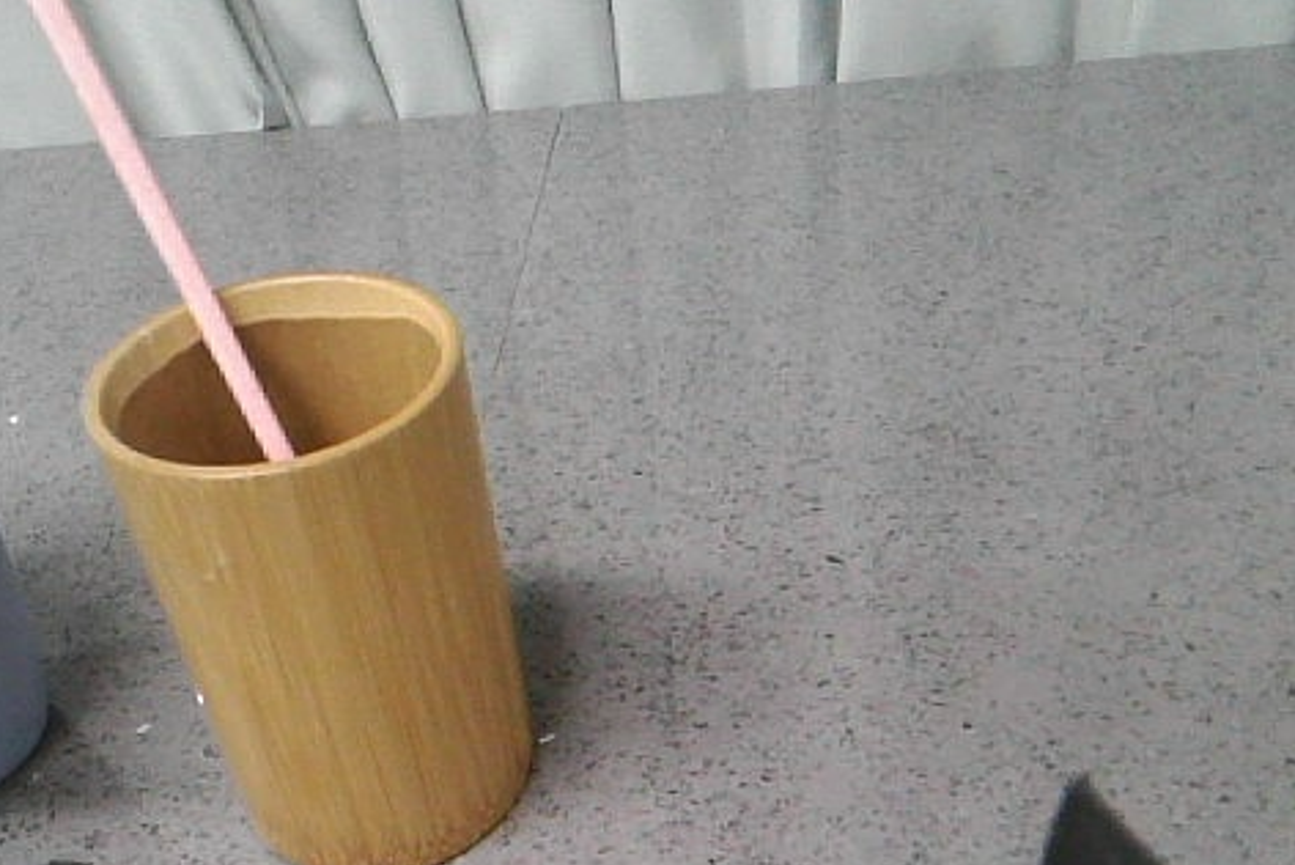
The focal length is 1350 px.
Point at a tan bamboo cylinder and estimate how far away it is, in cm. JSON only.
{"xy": [330, 583], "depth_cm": 28.1}
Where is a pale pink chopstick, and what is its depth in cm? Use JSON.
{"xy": [105, 116], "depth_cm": 29.6}
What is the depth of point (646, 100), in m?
0.694
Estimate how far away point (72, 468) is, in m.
0.507
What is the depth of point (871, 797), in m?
0.346
